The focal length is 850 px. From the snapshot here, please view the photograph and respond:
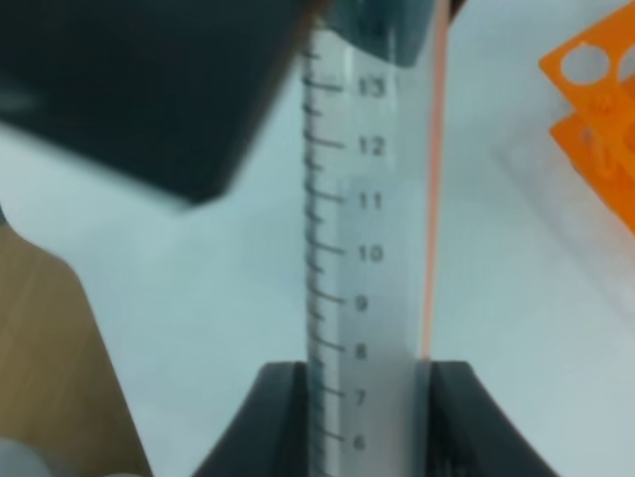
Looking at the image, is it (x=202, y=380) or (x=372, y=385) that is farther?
(x=202, y=380)

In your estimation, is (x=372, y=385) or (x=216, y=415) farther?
(x=216, y=415)

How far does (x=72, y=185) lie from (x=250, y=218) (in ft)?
0.333

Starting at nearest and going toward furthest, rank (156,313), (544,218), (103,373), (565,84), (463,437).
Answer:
(463,437) → (565,84) → (544,218) → (156,313) → (103,373)

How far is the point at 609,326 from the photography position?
1.053ft

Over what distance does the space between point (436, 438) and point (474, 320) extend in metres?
0.242

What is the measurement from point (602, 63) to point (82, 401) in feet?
3.323

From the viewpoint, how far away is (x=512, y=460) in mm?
85

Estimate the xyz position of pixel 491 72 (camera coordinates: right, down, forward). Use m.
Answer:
(0.077, -0.074, 0.376)

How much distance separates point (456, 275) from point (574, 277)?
0.046 metres

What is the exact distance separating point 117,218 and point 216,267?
6.2cm

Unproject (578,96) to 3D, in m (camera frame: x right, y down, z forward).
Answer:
(0.090, -0.049, 0.291)

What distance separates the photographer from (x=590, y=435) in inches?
12.20

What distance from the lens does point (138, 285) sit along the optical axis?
395 mm

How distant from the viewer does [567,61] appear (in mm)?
311

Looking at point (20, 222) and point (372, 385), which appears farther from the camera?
point (20, 222)

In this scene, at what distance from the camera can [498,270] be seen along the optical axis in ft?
1.124

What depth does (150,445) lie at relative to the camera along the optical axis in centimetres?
36.4

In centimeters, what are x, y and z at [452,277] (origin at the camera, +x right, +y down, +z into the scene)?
(5.5, 1.6, 34.8)

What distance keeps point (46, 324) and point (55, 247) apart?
34.73 inches

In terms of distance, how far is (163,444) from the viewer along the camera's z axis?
362mm

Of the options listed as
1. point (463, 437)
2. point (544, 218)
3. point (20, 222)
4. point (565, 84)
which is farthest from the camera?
point (20, 222)

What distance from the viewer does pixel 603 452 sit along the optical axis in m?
0.307
